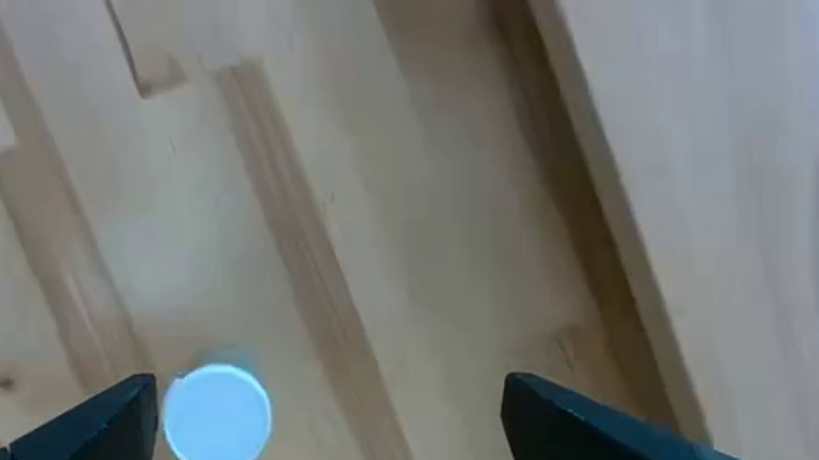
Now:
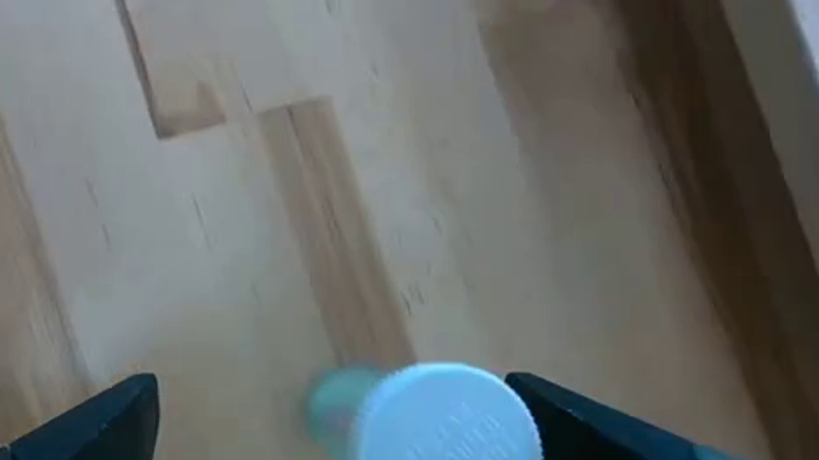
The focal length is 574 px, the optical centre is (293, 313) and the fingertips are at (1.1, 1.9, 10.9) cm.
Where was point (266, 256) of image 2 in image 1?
[234, 204]
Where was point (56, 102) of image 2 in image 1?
[66, 73]
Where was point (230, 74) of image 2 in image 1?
[183, 39]
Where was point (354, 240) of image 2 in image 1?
[294, 187]
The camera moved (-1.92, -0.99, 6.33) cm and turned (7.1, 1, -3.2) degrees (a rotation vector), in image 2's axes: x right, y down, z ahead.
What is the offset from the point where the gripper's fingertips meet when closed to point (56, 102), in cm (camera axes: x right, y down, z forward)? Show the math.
Same point in image 1: (66, 73)
Lens distortion: small
Without the rotation = (66, 73) rotated by (-7.1, -1, 3.2) degrees = (76, 140)
Shift in y = 140 - 102 = 38 px
Pixels from centre = 140 - 313 = -173 px
Depth = (focal length * move down - pixels from centre * move ahead) / shift = (574 * (-0.99) - (-173) * 6.33) / 38 = (-568.26 - (-1095.09)) / 38 = 526.83 / 38 = 13.9 cm
Right of the camera = (x - centre x) * depth / focal length = (56 - 293) * 13.9 / 574 = -5.7 cm
Down from the camera = (y - centre y) * depth / focal length = (102 - 313) * 13.9 / 574 = -5.1 cm
From the fingertips = (right, down, depth) - fingertips = (-5.7, -5.1, 13.9) - (1.1, 1.9, 10.9) = (-6.8, -7.0, 3.0) cm
Would the fingertips close on that exact spot? no
